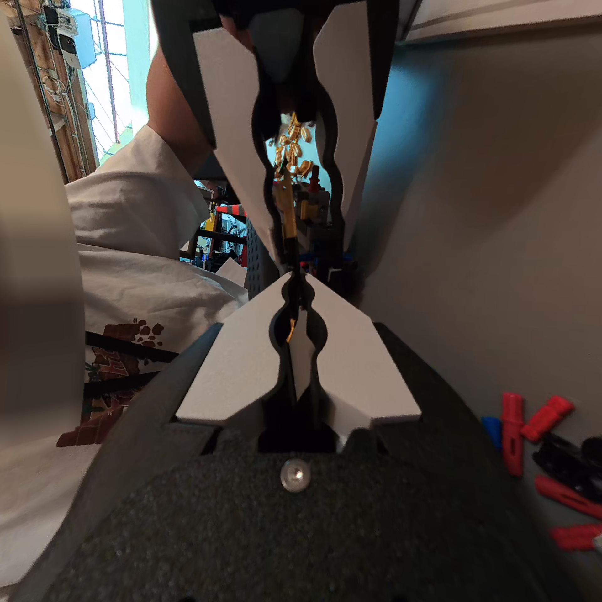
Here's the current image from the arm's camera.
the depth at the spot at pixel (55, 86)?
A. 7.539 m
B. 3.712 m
B
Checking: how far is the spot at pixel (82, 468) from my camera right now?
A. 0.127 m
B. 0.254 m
B
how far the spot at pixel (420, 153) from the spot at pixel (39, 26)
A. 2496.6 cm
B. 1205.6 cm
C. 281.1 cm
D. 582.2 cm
D
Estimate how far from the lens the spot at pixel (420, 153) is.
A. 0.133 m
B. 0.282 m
A
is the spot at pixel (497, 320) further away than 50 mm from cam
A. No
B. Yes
B
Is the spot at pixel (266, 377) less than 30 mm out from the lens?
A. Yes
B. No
B
